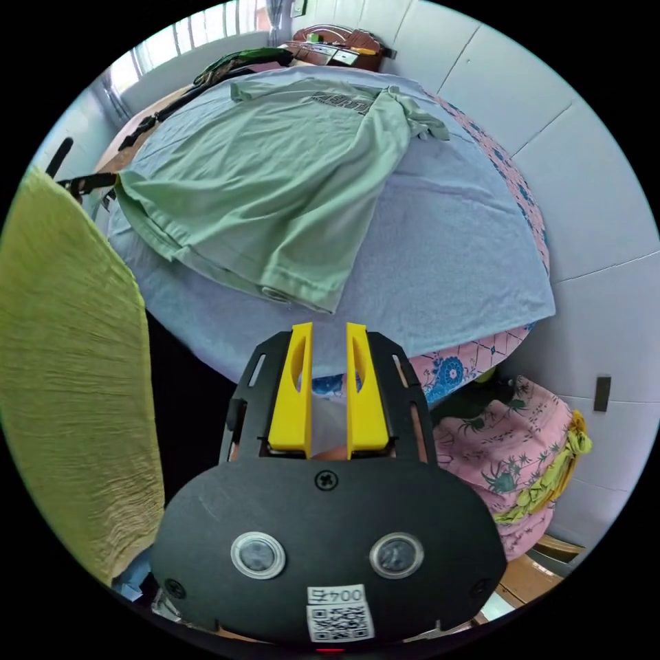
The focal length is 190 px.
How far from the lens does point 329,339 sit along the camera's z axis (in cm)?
26.4

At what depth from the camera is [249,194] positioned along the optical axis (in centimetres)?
25.1

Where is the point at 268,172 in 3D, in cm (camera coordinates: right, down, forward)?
(-10.4, -28.4, 25.8)

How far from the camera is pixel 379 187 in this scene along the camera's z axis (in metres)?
0.275

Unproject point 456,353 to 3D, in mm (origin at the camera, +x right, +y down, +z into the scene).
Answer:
(228, 32, 295)

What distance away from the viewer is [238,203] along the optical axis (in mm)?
249

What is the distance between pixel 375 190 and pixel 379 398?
0.346 meters

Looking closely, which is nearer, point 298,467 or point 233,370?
point 298,467

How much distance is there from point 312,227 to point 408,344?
22.7cm

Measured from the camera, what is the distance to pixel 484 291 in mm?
303

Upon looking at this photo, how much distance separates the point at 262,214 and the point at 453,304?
34.7 cm

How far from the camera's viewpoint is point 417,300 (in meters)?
0.285

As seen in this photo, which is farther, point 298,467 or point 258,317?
point 258,317

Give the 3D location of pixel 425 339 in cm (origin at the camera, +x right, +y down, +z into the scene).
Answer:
(15.4, 0.7, 28.2)

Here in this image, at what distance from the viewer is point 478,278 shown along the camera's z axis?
30.3 centimetres

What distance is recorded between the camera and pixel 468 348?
298mm

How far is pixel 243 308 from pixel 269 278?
2.16 inches

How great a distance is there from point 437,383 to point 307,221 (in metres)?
0.331

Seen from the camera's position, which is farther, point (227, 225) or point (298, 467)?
point (227, 225)

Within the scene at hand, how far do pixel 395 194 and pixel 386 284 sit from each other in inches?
7.40

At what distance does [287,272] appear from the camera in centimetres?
25.3
